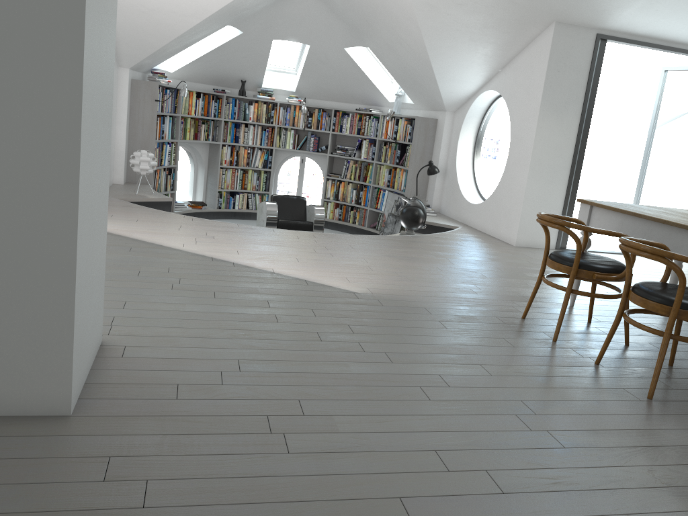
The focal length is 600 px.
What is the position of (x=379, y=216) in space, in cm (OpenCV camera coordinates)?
(59, -38, 970)

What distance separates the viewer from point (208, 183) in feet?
32.9

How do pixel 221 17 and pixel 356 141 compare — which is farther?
pixel 356 141

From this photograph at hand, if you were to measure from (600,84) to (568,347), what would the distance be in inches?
778

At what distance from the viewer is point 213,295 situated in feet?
12.0

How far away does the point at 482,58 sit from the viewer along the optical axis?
7108mm

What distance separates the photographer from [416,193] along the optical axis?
8.51m

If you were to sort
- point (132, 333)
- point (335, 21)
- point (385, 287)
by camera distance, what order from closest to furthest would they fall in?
1. point (132, 333)
2. point (385, 287)
3. point (335, 21)

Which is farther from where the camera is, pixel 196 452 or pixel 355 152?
pixel 355 152

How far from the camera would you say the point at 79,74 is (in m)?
1.89

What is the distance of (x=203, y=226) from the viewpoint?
5.74 meters

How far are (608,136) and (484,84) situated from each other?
15.1 metres

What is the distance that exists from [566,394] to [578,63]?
4.75 m

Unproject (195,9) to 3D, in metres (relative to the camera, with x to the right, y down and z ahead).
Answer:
(-1.56, -2.41, 6.23)

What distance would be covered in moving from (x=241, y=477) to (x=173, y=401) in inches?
21.8

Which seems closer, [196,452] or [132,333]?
[196,452]

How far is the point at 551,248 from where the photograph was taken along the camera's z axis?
689 cm

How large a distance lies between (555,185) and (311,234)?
2863 millimetres

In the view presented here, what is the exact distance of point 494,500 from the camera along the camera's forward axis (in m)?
1.92

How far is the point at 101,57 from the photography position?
219 centimetres

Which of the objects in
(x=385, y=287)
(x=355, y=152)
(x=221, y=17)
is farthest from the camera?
(x=355, y=152)

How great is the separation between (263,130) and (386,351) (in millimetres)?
7607

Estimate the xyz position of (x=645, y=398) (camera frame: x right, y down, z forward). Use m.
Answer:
(1.47, 0.77, 2.90)
